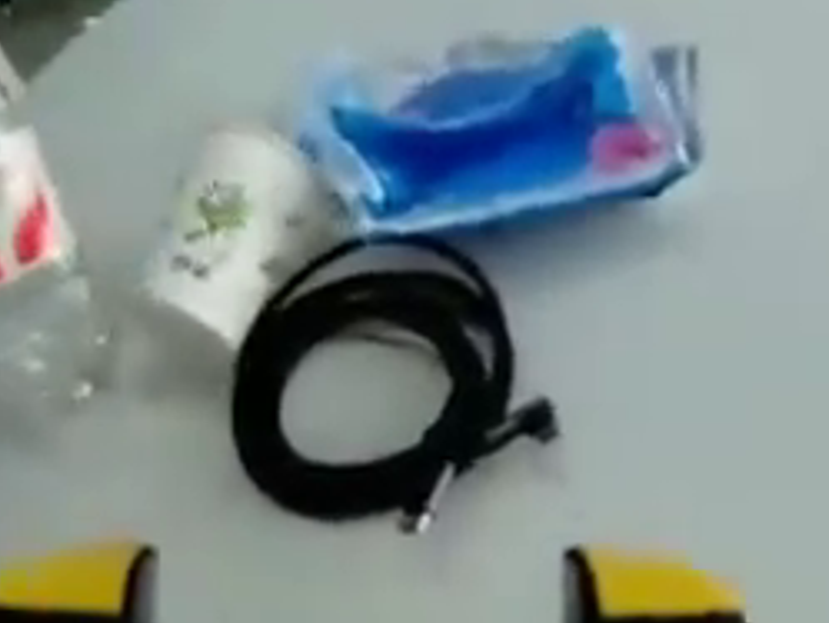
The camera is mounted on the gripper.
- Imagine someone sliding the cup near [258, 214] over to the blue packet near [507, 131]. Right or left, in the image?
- right
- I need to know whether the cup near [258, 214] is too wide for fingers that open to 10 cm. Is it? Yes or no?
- no
